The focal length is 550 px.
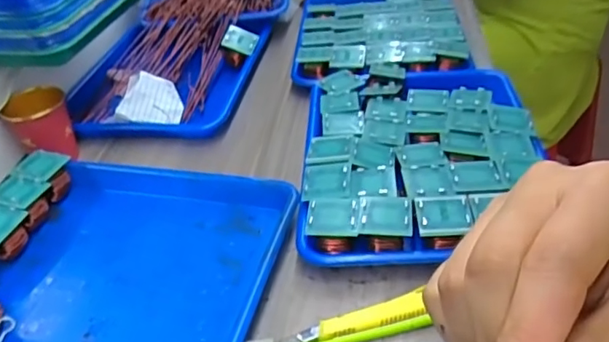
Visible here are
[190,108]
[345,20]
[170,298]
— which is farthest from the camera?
[345,20]

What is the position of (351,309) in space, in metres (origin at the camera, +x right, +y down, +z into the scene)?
(0.040, 0.120, 0.473)

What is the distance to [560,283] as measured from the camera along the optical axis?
5.52 inches

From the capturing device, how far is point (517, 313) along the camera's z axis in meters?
0.142

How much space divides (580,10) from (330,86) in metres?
0.742

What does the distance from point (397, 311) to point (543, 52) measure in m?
0.912

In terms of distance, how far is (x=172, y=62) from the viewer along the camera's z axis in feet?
2.714

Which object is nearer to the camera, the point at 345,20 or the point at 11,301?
the point at 11,301

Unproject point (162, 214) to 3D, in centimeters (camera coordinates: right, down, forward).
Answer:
(-15.4, 4.7, 59.7)

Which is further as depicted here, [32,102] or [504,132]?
[32,102]

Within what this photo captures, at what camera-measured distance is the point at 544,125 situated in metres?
1.208

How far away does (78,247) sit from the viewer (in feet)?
1.876

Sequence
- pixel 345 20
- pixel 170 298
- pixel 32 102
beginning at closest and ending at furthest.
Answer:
pixel 170 298, pixel 32 102, pixel 345 20

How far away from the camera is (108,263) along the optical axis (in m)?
0.547

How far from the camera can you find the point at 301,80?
2.530 ft

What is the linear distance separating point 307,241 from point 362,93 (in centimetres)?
25.3

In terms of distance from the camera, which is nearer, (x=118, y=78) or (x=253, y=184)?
(x=253, y=184)

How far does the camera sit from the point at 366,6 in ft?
3.028

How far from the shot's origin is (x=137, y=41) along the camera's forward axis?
0.911 meters

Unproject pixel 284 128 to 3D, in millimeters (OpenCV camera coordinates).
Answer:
(-28, -59, 758)

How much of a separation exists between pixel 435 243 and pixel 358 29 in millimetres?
459

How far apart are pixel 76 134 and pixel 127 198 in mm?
165

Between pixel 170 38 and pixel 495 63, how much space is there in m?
0.685
